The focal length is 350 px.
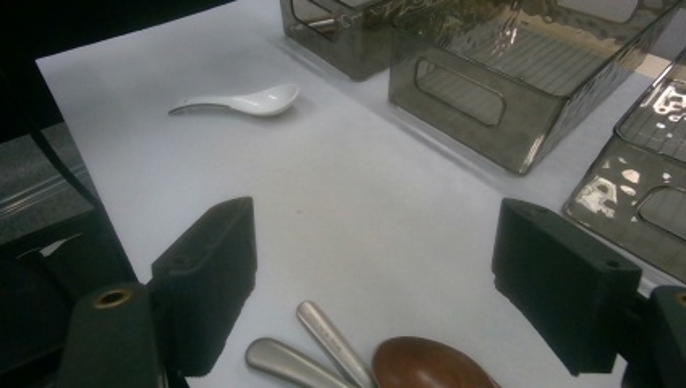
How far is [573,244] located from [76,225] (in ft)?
1.396

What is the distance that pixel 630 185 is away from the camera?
21.1 cm

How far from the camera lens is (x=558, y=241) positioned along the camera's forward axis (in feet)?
0.250

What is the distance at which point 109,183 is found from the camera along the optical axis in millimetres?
295

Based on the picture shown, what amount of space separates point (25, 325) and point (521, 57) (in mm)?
520

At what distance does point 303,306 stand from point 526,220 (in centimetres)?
16.4

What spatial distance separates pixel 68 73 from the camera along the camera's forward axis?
405 mm

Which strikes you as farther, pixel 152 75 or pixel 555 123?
pixel 152 75

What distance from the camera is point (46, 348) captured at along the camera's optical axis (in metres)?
0.240

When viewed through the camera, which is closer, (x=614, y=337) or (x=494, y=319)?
(x=614, y=337)

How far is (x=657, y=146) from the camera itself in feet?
0.994

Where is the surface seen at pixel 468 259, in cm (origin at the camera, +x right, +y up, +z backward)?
(8.7, -4.4, -24.1)

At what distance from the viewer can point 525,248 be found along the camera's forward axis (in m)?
0.087

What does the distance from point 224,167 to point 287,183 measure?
60 millimetres

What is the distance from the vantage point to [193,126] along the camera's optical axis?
13.31 inches

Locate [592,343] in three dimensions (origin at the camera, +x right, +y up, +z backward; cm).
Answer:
(5.1, -3.0, -7.0)

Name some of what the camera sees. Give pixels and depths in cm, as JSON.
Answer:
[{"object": "brown spoon", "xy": [429, 364], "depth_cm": 18.1}]
